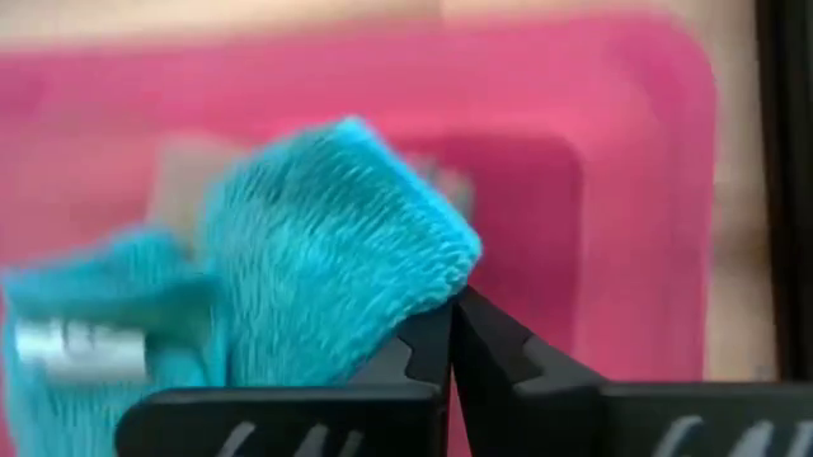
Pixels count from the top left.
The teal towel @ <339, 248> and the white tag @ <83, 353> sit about 8 centimeters from each other.
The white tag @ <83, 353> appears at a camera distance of 12 centimeters.
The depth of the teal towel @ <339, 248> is 10 centimeters.
